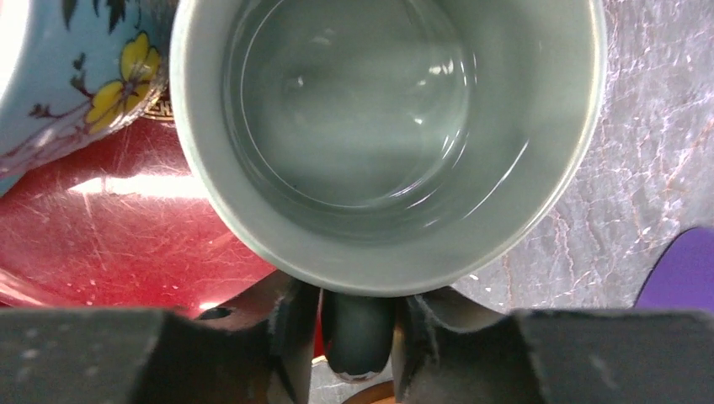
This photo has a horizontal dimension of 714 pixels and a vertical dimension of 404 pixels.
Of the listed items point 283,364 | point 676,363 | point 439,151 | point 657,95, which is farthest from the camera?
point 657,95

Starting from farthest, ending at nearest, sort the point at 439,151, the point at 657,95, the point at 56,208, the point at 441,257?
1. the point at 657,95
2. the point at 56,208
3. the point at 439,151
4. the point at 441,257

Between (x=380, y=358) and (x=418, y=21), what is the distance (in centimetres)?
10.8

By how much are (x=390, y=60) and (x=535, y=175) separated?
6.5 cm

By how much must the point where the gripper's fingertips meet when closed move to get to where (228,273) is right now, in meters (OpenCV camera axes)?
(-0.058, 0.016, 0.021)

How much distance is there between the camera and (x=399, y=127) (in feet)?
0.430

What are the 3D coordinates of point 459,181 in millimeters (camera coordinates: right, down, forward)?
(33, -7, 117)

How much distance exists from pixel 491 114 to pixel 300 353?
0.090 m

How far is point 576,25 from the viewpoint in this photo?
0.263 ft

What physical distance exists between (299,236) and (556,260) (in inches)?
6.38

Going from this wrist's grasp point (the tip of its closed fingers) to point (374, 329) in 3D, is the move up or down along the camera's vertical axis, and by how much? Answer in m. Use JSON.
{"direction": "down", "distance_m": 0.017}

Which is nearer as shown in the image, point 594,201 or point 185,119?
point 185,119

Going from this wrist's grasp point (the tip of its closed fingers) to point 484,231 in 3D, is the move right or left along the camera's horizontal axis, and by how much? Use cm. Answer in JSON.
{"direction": "right", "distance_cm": 3.5}

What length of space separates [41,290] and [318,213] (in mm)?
141

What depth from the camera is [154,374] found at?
3.1 cm

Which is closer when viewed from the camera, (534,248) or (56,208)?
(56,208)

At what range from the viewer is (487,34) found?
10.8 cm

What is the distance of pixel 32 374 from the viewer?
0.031 meters

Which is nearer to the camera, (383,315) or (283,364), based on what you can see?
(283,364)

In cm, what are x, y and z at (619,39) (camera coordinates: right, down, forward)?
(12.1, -7.5, 16.5)

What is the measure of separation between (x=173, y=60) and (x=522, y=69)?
0.284 ft

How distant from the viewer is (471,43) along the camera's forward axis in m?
0.116

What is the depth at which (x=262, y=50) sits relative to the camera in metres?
0.115

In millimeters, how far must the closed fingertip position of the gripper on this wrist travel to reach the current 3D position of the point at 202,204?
69

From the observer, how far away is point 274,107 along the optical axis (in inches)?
4.83

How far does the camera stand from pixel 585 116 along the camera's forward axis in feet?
0.275

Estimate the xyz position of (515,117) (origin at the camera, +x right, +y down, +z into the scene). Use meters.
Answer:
(0.046, -0.025, 0.104)
